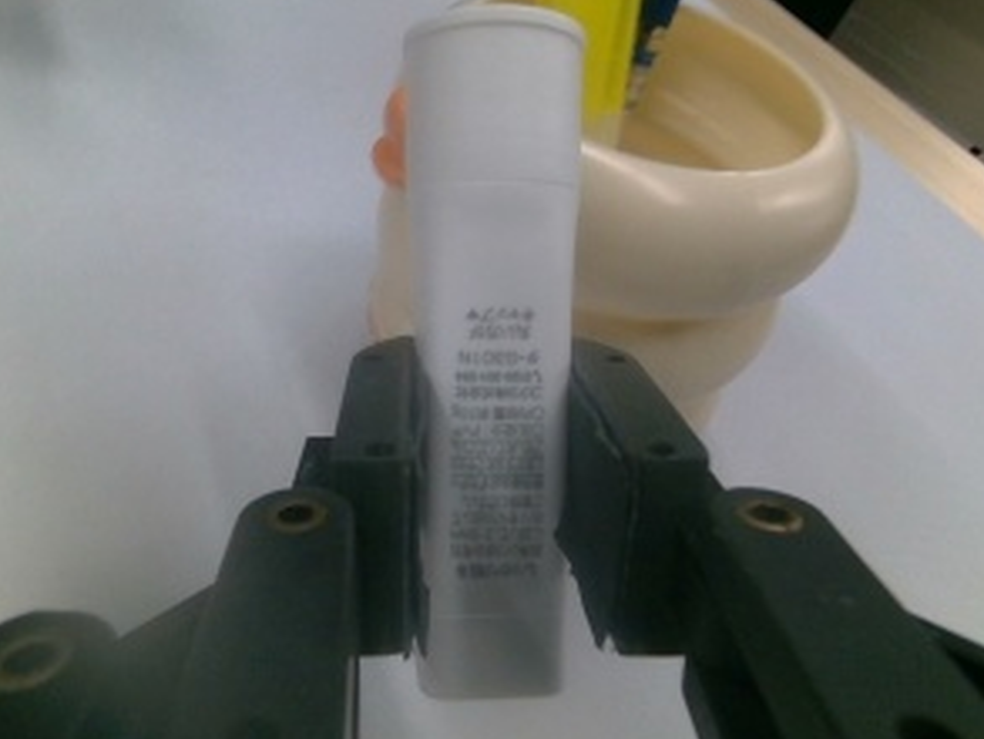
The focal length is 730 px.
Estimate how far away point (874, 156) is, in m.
0.344
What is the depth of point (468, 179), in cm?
7.9
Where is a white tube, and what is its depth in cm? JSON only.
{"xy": [495, 340], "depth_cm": 7.9}
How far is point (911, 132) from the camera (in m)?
0.414
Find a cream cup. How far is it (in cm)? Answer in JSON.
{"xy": [720, 206], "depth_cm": 13.2}
